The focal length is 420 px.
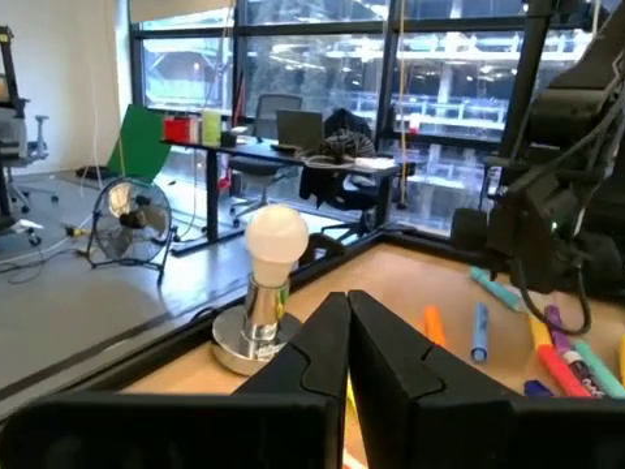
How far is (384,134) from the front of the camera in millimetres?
3540

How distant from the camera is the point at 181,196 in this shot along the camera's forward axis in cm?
387.6

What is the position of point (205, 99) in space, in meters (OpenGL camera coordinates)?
(-1.041, 1.299, -4.045)

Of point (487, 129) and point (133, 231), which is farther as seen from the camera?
point (487, 129)

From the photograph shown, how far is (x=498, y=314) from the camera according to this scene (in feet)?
1.95

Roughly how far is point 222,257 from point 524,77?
2.41m

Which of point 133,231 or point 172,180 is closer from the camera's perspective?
point 133,231

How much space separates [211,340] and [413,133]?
10.771 ft

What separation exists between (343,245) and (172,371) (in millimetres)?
397

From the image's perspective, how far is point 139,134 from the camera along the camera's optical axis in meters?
3.36

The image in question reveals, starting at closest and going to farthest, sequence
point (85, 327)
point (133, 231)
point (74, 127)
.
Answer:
point (85, 327), point (133, 231), point (74, 127)

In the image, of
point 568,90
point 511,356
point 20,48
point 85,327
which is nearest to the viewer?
point 568,90

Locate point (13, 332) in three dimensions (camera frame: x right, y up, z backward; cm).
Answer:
(-142.4, -46.8, -194.9)

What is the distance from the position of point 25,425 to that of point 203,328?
0.45 m

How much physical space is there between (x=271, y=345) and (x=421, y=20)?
3.47 metres

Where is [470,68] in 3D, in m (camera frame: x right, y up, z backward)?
(1.186, 1.248, -3.189)

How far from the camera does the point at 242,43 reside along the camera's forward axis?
12.826ft

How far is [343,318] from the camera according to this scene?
87 millimetres

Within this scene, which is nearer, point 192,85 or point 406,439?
point 406,439

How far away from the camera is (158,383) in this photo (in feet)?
1.30

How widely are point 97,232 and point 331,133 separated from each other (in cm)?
171.1

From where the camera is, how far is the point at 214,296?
2.45 m

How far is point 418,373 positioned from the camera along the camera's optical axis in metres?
0.07
